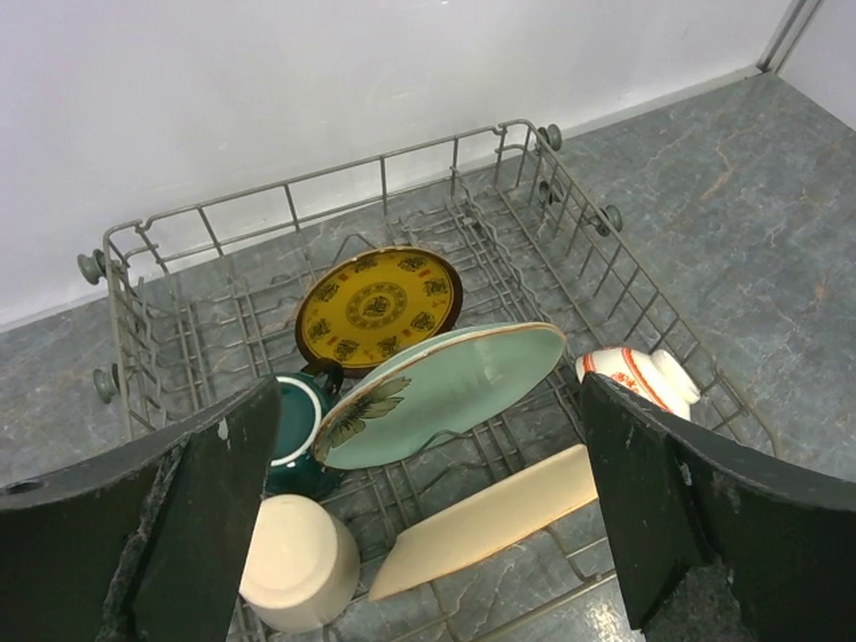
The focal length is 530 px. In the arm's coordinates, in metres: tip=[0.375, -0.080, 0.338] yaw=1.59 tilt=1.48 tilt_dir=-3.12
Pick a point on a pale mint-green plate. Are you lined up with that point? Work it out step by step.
Pale mint-green plate: pixel (450, 381)
Spot straight below the gripper: (438, 526)
Offset right in the image ≈ 0.008 m
Offset up in the image ≈ 0.119 m
Image right, in the arm's axes = (cos(yaw), sin(yaw)) = (cos(1.59), sin(1.59)) = (-0.019, 1.000)
Image up, in the arm's axes = (-sin(yaw), cos(yaw)) = (-1.000, -0.019)
Move = offset right × image right + offset up × image up = 0.008 × (-0.019, 1.000) + 0.119 × (-1.000, -0.019) = (-0.119, 0.006) m
Target = tip + move = (0.375, -0.080) + (-0.119, 0.006) = (0.256, -0.074) m
Distance to move = √((-0.119)² + 0.006²) = 0.119 m
Lined up (within 0.02 m)? 0.119 ≥ 0.02, so no
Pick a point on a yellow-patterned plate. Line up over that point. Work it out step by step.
Yellow-patterned plate: pixel (391, 297)
Spot straight below the gripper: (438, 526)
Offset right in the image ≈ -0.043 m
Offset up in the image ≈ 0.211 m
Image right, in the arm's axes = (cos(yaw), sin(yaw)) = (cos(1.59), sin(1.59)) = (-0.019, 1.000)
Image up, in the arm's axes = (-sin(yaw), cos(yaw)) = (-1.000, -0.019)
Move = offset right × image right + offset up × image up = -0.043 × (-0.019, 1.000) + 0.211 × (-1.000, -0.019) = (-0.210, -0.047) m
Target = tip + move = (0.375, -0.080) + (-0.210, -0.047) = (0.165, -0.127) m
Distance to move = √((-0.210)² + (-0.047)²) = 0.215 m
Lined up before the move (within 0.02 m)? 0.215 ≥ 0.02, so no
